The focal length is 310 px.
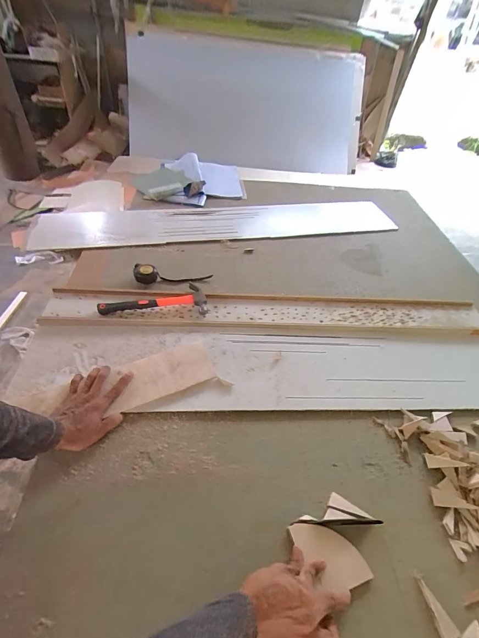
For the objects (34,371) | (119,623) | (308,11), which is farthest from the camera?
(308,11)

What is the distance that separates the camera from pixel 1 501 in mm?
1145

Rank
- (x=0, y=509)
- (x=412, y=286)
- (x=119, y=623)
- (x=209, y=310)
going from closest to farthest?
1. (x=119, y=623)
2. (x=209, y=310)
3. (x=412, y=286)
4. (x=0, y=509)

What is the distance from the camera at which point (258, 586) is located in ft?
1.34

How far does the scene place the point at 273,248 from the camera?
1045 mm

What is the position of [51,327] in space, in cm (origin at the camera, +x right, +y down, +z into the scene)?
(-44.1, 2.0, 73.3)

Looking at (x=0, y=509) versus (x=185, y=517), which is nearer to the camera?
(x=185, y=517)

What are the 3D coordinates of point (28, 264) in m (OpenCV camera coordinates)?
(-1.356, -0.348, 2.008)

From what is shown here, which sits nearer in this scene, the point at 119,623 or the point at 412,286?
the point at 119,623

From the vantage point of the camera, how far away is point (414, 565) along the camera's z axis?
0.49 m

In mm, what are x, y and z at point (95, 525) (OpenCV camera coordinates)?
(-228, 327, 493)

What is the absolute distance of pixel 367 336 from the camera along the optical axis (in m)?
0.80

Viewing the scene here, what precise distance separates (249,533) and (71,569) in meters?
0.27

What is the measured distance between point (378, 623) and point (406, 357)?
50.8 centimetres

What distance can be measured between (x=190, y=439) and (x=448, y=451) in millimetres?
496

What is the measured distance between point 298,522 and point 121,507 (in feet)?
0.96

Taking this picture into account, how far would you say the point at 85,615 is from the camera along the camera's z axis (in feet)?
1.39

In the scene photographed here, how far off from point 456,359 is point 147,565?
78.2cm

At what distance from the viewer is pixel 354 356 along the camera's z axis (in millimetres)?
751

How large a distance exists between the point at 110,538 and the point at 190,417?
22.8 centimetres

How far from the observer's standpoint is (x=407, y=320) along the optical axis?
83.6cm

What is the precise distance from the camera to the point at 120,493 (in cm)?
52.4

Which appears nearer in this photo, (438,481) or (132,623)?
(132,623)
